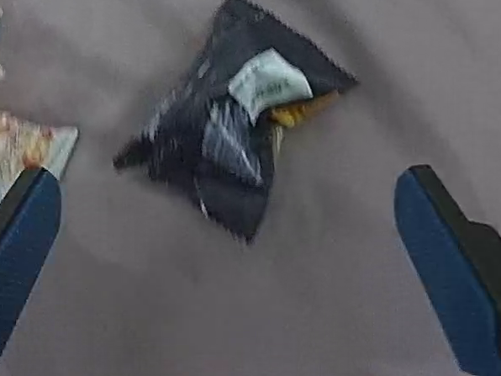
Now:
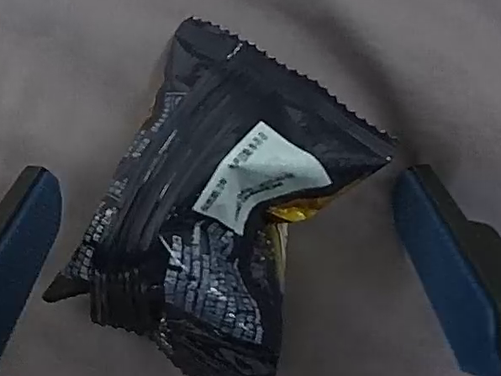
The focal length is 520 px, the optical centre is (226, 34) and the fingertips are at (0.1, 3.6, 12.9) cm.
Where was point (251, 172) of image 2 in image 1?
[264, 75]
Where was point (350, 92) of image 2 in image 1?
[330, 46]
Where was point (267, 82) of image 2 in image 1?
[279, 38]
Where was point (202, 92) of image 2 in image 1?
[236, 40]
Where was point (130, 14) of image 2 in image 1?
out of view
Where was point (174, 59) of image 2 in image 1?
[220, 20]
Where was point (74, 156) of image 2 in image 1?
[142, 73]
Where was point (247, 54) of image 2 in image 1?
[268, 20]
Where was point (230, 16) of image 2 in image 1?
out of view
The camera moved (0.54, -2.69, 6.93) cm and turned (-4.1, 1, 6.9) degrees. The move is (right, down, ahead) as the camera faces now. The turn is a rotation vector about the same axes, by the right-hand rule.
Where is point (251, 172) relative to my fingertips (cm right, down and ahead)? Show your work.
Match in image 1: (264, 75)
Lens distortion: small
Corrected for the turn = (264, 75) rotated by (4.1, -1, -6.9) degrees = (257, 33)
Shift in y = 33 - 172 = -139 px
Pixels from centre = 33 - 34 = -1 px
Depth = (focal length * move down - pixels from centre * move ahead) / shift = (520 * (-2.69) - (-1) * 6.93) / (-139) = (-1398.8 - (-6.93)) / (-139) = -1391.87 / (-139) = 10.0 cm
Right of the camera = (x - centre x) * depth / focal length = (251 - 226) * 10.0 / 520 = 0.5 cm
Down from the camera = (y - centre y) * depth / focal length = (172 - 34) * 10.0 / 520 = 2.7 cm
From the fingertips = (right, down, depth) - fingertips = (0.5, 2.7, 10.0) - (0.1, 3.6, 12.9) = (0.4, -0.9, -2.9) cm
Between the fingers? maybe
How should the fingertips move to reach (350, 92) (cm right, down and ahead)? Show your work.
Match in image 1: (330, 46)
Lens distortion: small
Corrected for the turn = (330, 46) rotated by (4.1, -1, -6.9) degrees = (319, -3)
Shift in y = -3 - 92 = -95 px
Pixels from centre = -3 - 34 = -37 px
Depth = (focal length * move down - pixels from centre * move ahead) / shift = (520 * (-2.69) - (-37) * 6.93) / (-95) = (-1398.8 - (-256.41)) / (-95) = -1142.39 / (-95) = 12.0 cm
Right of the camera = (x - centre x) * depth / focal length = (350 - 226) * 12.0 / 520 = 2.9 cm
Down from the camera = (y - centre y) * depth / focal length = (92 - 34) * 12.0 / 520 = 1.3 cm
From the fingertips = (right, down, depth) - fingertips = (2.9, 1.3, 12.0) - (0.1, 3.6, 12.9) = (2.8, -2.3, -0.9) cm
Between the fingers? no
